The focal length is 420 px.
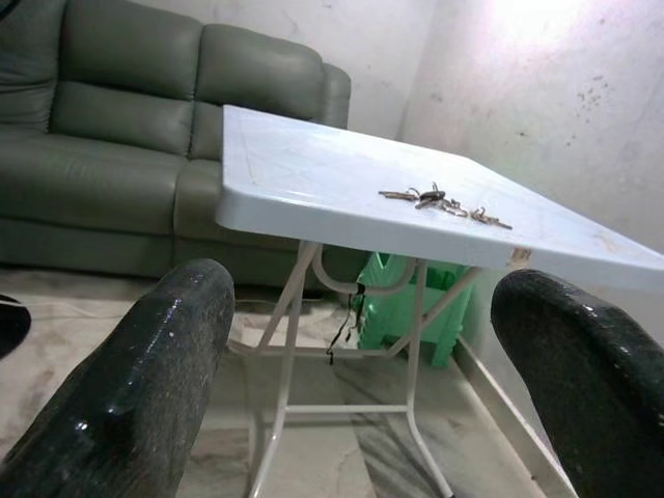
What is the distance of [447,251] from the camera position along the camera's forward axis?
1.678ft

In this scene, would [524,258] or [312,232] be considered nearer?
[312,232]

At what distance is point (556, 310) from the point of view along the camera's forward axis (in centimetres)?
8.1

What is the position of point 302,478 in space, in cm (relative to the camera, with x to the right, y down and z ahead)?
(-8.4, 52.7, 96.5)

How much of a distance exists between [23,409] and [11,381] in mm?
106

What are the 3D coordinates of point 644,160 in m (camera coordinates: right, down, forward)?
(0.731, -0.215, 1.001)

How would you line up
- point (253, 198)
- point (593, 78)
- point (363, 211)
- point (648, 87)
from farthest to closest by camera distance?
point (593, 78), point (648, 87), point (363, 211), point (253, 198)

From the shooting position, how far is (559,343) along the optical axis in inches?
3.08

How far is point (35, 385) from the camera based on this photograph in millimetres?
1019

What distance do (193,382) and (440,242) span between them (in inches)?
17.89

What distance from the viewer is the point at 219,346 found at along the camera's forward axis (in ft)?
0.303

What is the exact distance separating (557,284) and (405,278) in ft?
3.028

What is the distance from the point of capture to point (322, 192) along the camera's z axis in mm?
514

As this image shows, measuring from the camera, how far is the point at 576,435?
0.073 m

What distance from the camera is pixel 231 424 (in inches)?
41.49

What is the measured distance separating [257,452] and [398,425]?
1.337 ft

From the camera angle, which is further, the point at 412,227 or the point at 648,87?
the point at 648,87

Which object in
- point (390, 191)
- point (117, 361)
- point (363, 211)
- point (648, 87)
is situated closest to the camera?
point (117, 361)

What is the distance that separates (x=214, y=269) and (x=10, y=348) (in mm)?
1317

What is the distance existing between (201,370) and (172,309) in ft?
0.052

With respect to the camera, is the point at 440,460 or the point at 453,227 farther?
the point at 440,460

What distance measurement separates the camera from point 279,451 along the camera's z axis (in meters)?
1.012

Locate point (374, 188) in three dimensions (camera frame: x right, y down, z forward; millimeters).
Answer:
(51, -89, 607)
